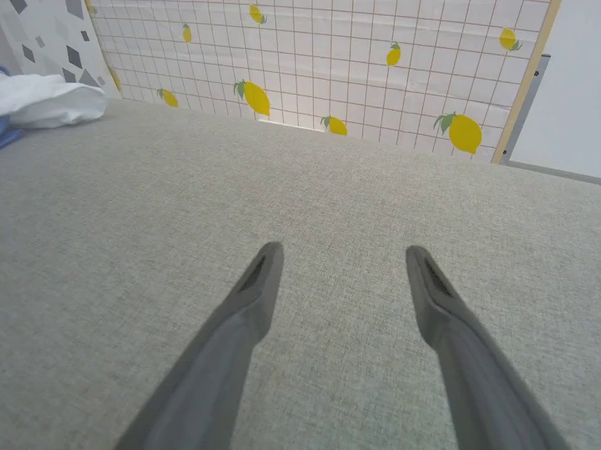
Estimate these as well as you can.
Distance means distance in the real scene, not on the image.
Length of the straight line joining the point at 46,42 and the point at 590,20? Tell me briefly.
Answer:
Somewhere around 162.2 centimeters.
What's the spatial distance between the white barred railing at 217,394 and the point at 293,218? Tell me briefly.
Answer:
I can't see the white barred railing here.
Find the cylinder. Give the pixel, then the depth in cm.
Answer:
No cylinder in view, so I can't say.
